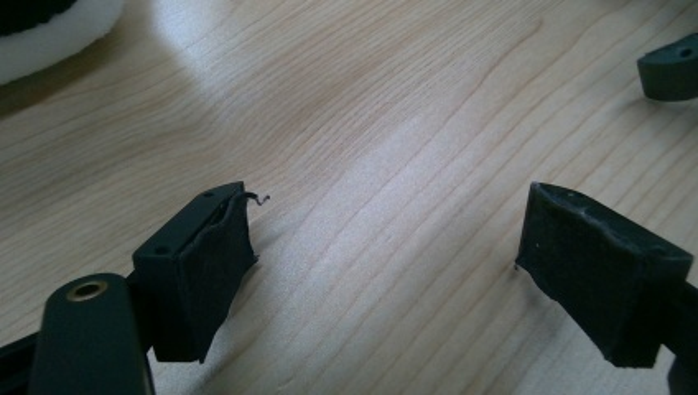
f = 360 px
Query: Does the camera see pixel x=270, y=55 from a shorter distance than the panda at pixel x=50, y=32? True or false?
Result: false
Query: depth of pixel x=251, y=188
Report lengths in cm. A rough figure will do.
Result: 11cm, roughly.
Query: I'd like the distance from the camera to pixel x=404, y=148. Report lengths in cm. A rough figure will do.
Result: About 12cm from the camera.
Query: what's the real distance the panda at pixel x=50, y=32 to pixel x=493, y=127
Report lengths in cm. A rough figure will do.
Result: Roughly 14cm.
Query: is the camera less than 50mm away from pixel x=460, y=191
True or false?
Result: false
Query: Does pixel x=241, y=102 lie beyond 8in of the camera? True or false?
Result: false
